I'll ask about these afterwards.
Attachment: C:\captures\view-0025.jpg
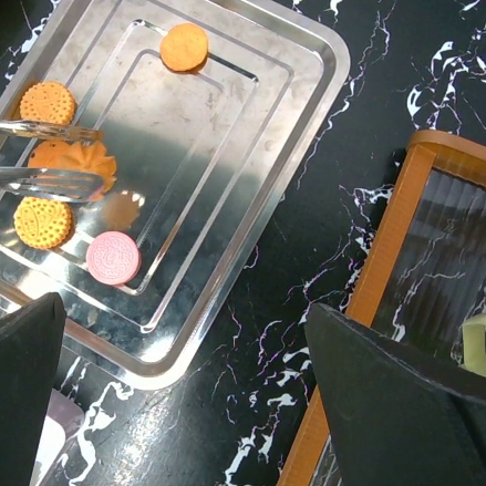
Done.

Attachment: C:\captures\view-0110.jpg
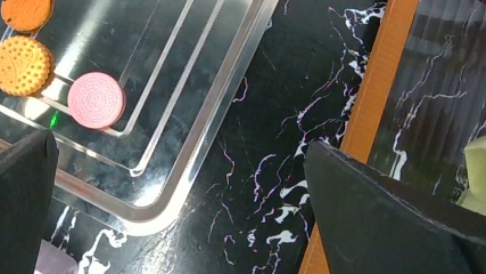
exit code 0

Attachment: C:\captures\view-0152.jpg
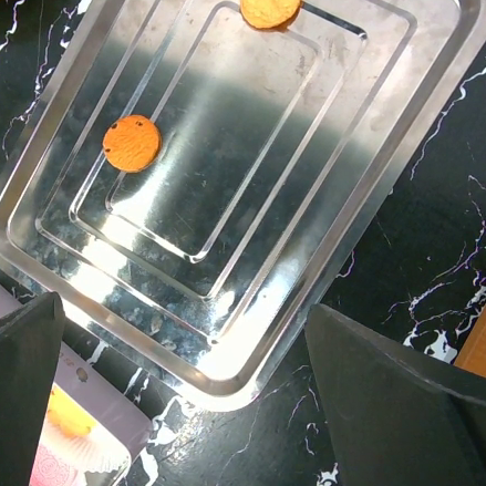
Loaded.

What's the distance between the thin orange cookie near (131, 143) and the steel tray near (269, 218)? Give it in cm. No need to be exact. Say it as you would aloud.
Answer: Twelve centimetres.
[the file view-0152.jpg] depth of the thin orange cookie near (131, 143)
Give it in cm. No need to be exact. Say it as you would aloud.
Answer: Thirty-two centimetres.
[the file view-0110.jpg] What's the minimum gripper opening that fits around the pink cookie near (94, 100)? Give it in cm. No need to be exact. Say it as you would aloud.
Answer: Five centimetres.
